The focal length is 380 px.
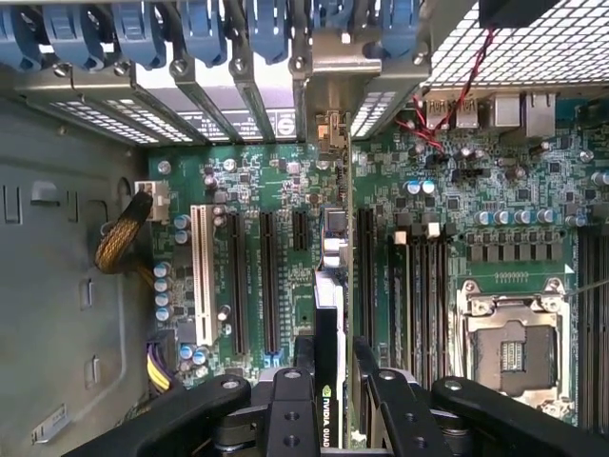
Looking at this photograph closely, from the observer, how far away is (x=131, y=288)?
0.728ft

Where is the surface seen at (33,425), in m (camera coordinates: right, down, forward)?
(-0.104, 0.074, 0.143)

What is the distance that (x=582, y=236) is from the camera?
0.783 feet

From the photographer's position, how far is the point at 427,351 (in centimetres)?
24.1

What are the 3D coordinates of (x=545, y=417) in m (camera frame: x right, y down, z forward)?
(0.058, 0.044, 0.089)

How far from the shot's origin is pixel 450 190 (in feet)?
0.778

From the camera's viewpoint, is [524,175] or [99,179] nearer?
[99,179]

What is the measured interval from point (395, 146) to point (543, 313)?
0.143m

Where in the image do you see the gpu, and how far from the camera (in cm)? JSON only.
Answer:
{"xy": [329, 314], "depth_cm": 14.3}

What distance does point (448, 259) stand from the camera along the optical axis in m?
0.239

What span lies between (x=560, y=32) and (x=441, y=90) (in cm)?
6.5

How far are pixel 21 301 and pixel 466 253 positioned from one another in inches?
9.14

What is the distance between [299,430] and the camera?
0.269ft

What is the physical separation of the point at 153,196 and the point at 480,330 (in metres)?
0.218

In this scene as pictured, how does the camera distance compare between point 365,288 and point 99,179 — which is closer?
point 99,179

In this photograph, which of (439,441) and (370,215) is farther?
(370,215)

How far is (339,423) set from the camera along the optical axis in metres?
0.153

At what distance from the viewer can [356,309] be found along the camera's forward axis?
0.239 m
